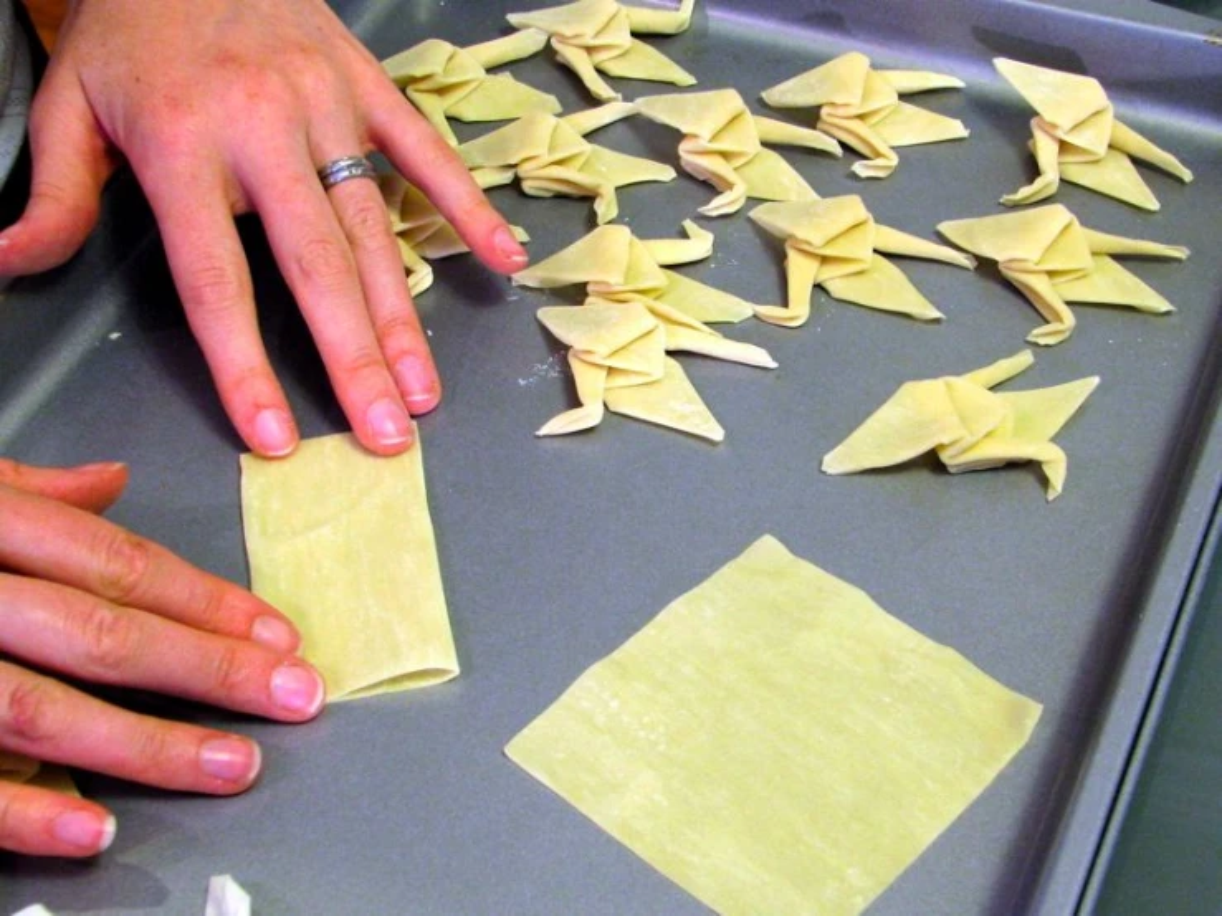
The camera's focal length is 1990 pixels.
[request] What width must the gripper clear to close on the square wonton wrapper at (774, 741)? (in meters)
[reply] 0.086
